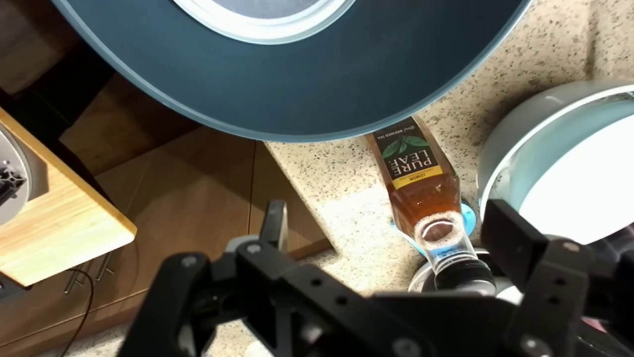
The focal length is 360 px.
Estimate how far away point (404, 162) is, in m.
0.34
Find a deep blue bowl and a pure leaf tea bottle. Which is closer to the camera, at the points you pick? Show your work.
Deep blue bowl: at (327, 87), depth ≈ 29.4 cm
Pure leaf tea bottle: at (419, 175), depth ≈ 32.3 cm
Depths: 29.4 < 32.3
Closer: deep blue bowl
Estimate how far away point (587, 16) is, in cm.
36.1
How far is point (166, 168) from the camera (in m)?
1.11
